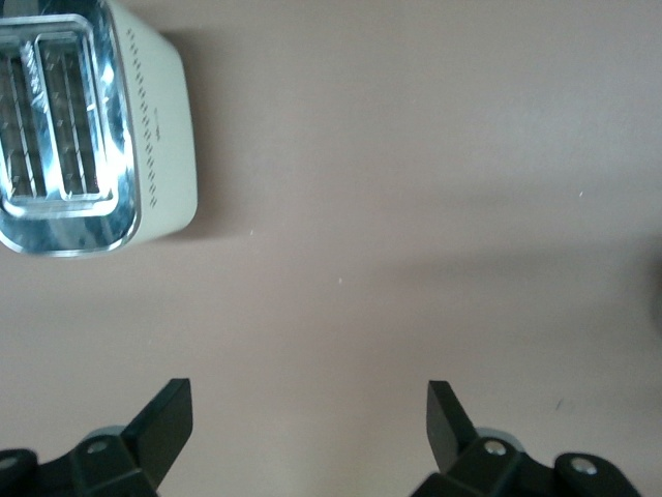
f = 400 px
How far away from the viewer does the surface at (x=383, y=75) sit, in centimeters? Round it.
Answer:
Around 52 cm
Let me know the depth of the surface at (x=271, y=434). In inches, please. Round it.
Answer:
Around 24 in
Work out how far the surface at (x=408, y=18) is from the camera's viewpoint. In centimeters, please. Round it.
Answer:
Around 50 cm
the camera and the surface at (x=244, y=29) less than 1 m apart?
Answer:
Yes
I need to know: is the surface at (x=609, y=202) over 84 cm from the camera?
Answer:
No
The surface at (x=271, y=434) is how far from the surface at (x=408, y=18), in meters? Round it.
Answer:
Around 0.61 m
